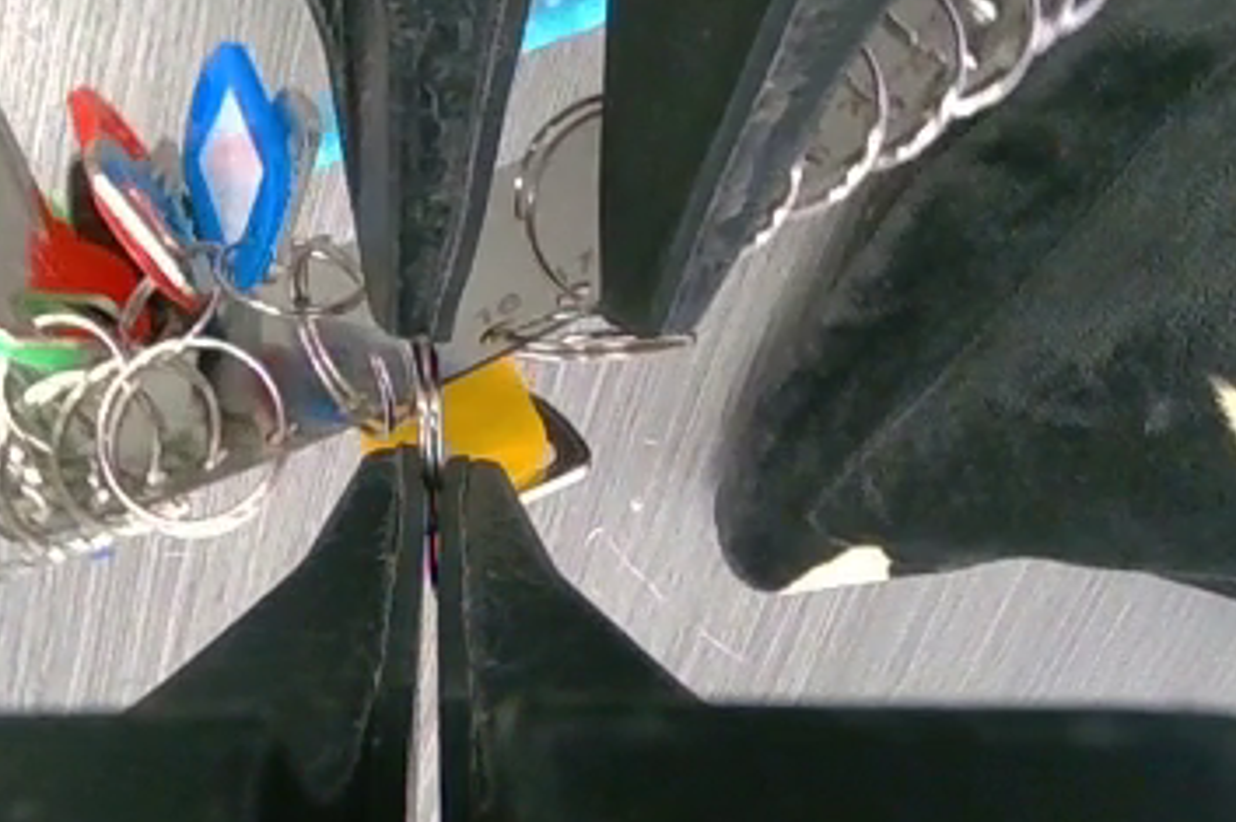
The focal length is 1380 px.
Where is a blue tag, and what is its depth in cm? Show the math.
Location: (236, 127)
Opposite edges: (187, 166), (292, 166)
Size in pixels = 292 - 187 = 105 px
Actual size ≈ 1.3 cm
Depth = focal length * actual size / size in pixels = 1380 * 1.3 / 105 = 17.1 cm
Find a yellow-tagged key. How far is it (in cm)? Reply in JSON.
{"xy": [491, 421], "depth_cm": 15.2}
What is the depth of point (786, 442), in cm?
43.1
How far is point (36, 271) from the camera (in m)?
0.162
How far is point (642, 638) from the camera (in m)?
0.511
